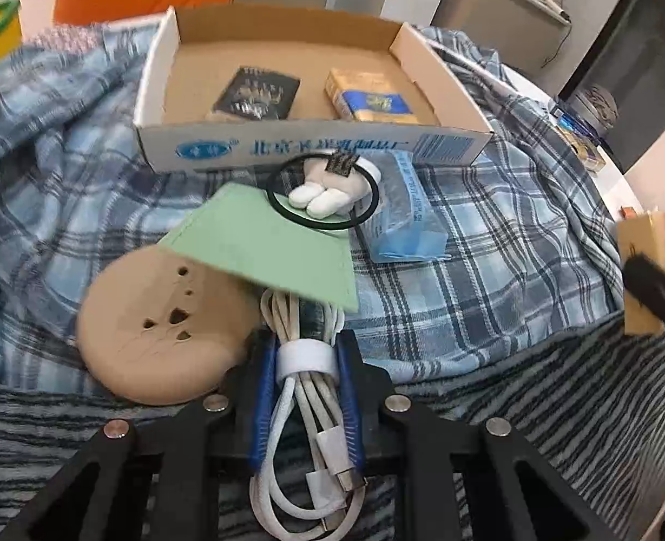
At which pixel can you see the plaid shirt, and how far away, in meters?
(35, 192), 0.141 meters

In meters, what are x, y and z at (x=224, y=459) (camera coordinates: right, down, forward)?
(-0.023, 0.043, 0.064)

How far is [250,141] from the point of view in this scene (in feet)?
0.573

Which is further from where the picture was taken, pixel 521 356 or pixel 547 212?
pixel 547 212

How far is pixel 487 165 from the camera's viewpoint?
0.817 feet

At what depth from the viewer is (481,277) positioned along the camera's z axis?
201mm

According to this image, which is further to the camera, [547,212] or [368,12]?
[368,12]

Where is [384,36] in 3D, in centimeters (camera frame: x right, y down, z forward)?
(6.3, -25.2, 29.2)

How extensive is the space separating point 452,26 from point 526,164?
1292 millimetres

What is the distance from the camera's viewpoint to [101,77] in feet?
0.606

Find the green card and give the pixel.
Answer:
(263, 252)

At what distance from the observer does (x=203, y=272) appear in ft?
0.459

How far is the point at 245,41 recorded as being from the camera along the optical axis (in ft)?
0.852

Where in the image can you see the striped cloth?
(8, 447)

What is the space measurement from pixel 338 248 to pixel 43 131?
0.697 feet

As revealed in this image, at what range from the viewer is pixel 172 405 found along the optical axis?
0.107m

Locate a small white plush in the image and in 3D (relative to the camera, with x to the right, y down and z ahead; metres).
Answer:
[333, 192], at (0.001, -0.041, 0.174)

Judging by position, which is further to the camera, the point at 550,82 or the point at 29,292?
the point at 550,82

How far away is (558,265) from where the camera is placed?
0.210 metres

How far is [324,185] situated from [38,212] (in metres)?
0.169

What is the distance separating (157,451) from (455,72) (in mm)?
399
